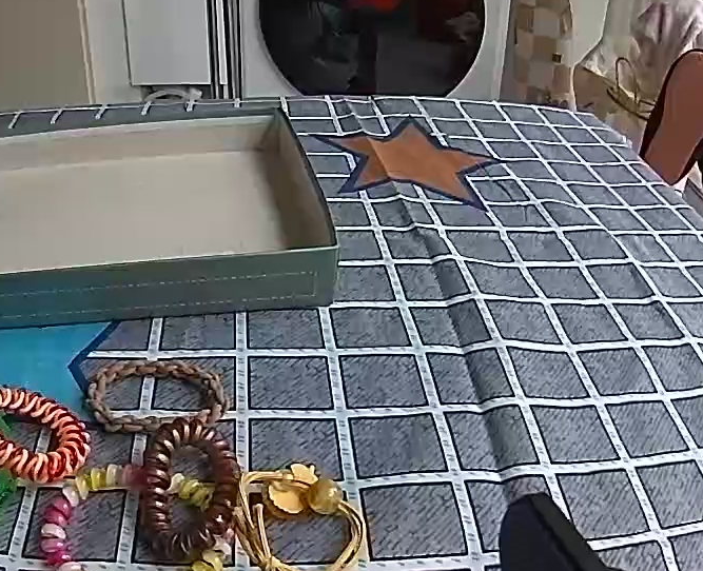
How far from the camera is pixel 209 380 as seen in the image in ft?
0.92

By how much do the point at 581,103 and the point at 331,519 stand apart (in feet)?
3.65

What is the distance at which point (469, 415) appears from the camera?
286 millimetres

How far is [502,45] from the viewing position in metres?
1.39

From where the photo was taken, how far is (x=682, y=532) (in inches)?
9.38

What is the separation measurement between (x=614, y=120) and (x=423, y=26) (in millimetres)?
481

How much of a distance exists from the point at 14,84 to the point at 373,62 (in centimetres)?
76.3

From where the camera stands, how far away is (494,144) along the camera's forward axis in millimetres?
553

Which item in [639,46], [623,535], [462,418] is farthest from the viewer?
[639,46]

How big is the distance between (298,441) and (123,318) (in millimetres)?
119

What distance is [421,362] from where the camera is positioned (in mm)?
312

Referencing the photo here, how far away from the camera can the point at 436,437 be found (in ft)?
0.90

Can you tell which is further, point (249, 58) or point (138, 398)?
point (249, 58)

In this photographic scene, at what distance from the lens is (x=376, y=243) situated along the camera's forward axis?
399mm

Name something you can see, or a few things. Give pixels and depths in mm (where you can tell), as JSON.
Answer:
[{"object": "braided band", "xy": [159, 394]}, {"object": "orange coil tie", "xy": [26, 431]}, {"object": "counter", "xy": [558, 399], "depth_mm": 298}, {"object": "shallow teal tray", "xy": [81, 293], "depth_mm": 302}, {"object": "brown coil tie", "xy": [189, 489]}]

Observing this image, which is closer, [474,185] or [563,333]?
[563,333]

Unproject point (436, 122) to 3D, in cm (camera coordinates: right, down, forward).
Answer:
(8.1, -14.7, 57.7)

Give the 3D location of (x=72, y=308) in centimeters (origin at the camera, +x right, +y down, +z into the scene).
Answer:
(-14.0, 1.1, 30.6)
